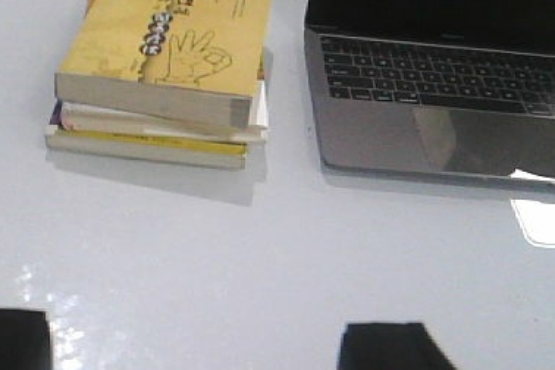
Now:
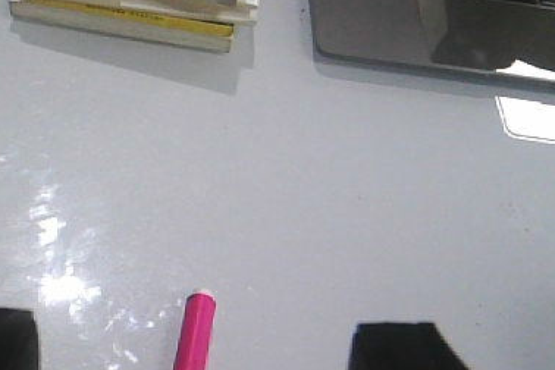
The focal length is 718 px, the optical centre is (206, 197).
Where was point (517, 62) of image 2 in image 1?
[513, 166]
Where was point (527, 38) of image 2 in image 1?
[521, 144]
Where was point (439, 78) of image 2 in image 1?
[440, 183]
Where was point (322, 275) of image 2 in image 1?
hidden
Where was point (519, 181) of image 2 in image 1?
[524, 274]
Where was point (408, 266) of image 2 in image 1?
hidden
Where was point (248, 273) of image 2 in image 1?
out of view
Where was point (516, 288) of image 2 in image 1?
out of view
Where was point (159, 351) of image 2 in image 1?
out of view
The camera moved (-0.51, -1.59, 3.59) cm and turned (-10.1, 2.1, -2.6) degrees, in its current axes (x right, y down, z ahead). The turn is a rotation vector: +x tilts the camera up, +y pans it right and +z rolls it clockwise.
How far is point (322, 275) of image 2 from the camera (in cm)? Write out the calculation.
In image 1: hidden, so can't triangulate
Depth by eye ≈ 41.0 cm
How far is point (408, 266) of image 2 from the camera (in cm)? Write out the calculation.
In image 1: hidden, so can't triangulate
Depth by eye ≈ 42.3 cm
